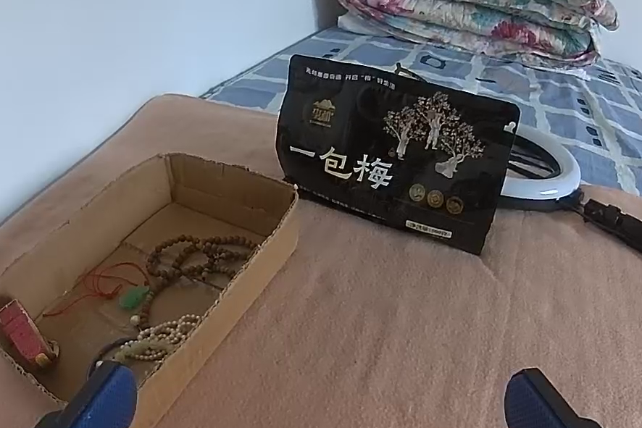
Horizontally, relative to the cardboard box at pixel (174, 194), is the black snack bag at pixel (415, 155) left or right in the picture? right
Does the black snack bag at pixel (415, 155) measure narrower than 0.2 meters? yes
